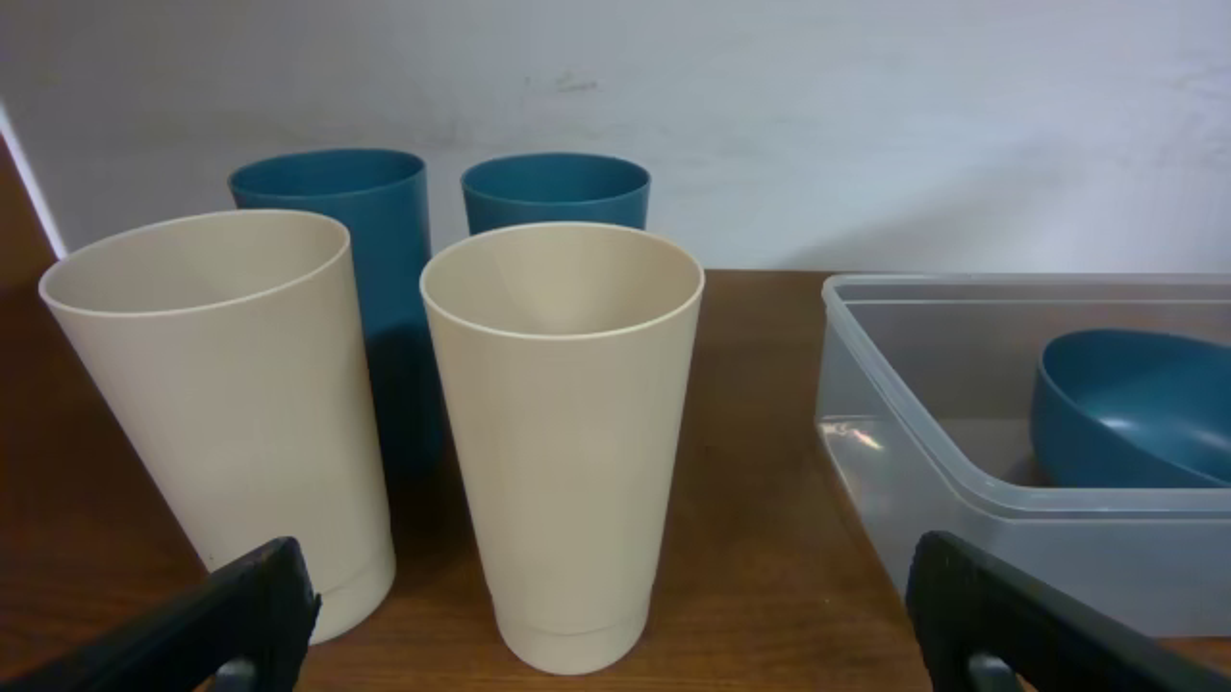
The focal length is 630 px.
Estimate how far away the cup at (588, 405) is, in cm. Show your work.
Actual size ~ 17.7 cm
Opposite edges: (550, 223), (638, 636)
Size in the image = sqrt((638 - 550)**2 + (636 - 223)**2) = 422 px
Depth = focal length * actual size / size in the image = 630 * 17.7 / 422 = 26.4 cm
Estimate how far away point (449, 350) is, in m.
0.181
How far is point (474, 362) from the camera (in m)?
0.176
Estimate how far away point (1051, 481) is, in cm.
34.1
